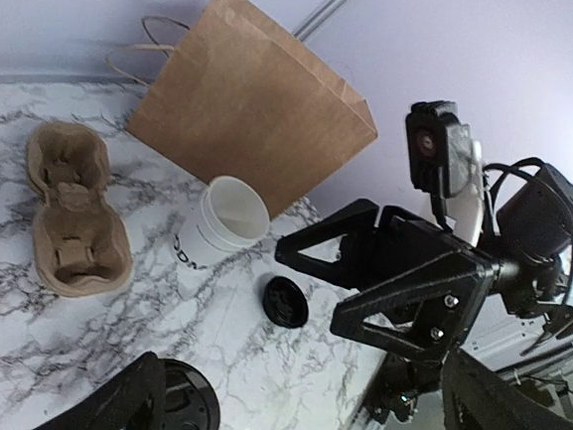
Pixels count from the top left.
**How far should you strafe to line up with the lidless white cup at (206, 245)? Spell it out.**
Eleven centimetres to the left

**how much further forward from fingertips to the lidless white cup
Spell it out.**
Twenty-six centimetres

